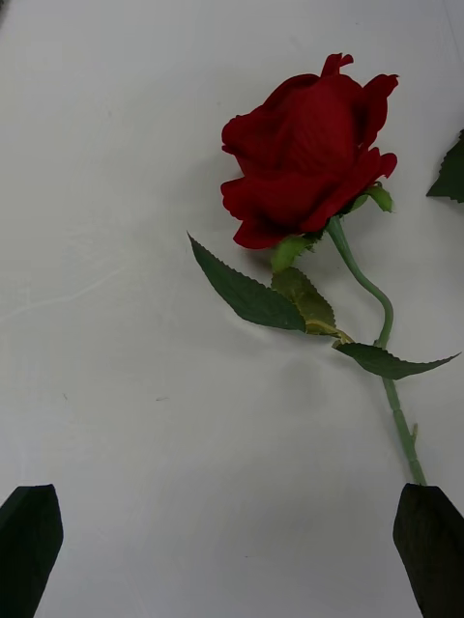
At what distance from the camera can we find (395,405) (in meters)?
0.223

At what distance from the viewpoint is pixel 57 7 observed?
206 mm

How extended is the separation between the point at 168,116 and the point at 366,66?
0.120m

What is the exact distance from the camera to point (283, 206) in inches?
6.43

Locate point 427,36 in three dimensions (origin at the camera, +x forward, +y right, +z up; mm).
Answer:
(223, 117, 163)

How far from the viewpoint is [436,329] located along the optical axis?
227 mm

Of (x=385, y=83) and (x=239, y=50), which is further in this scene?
(x=239, y=50)

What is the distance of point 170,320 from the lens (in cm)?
21.5

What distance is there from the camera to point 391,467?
22.7 centimetres

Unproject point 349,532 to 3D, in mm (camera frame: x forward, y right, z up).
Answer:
(225, 72, -134)

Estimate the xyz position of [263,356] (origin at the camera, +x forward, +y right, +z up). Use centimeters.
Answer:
(21.9, 1.9, -2.7)

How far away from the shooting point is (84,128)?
209mm

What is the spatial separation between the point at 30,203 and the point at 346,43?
0.203 metres

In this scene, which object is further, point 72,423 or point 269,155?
point 72,423

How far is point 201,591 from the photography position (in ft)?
0.720

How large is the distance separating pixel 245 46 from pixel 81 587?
12.73 inches

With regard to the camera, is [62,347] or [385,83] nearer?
[385,83]

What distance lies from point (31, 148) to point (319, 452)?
0.238 meters

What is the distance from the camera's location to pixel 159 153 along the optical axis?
21.2 cm

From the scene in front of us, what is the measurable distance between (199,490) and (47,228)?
171mm

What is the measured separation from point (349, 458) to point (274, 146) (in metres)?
0.179
